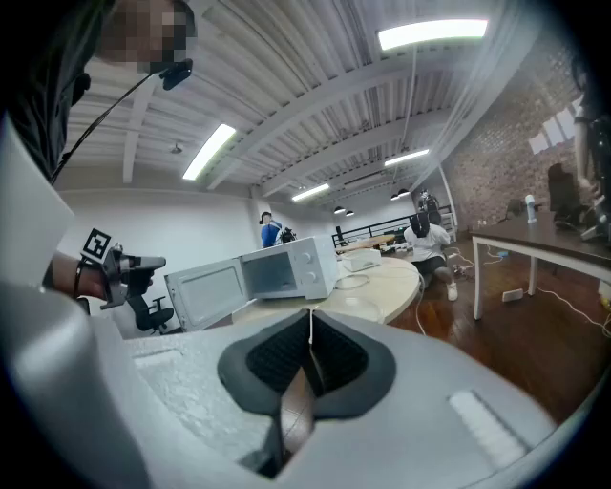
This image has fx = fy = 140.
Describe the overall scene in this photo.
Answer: A wide-angle view from a gripper shows a large indoor room with a ribbed white ceiling, bright strip lights and a brick wall on one side. A white appliance with its door open sits on a pale, rounded table in the middle. Several people are around the room, including one close to the camera at the upper left.
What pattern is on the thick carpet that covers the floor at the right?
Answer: There is no carpet there; the floor at the right is bare, shiny and reddish-brown.
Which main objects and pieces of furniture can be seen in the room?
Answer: A microwave, tables, an office chair, ceiling lights and cables.
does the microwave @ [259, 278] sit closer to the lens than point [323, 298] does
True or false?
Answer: False
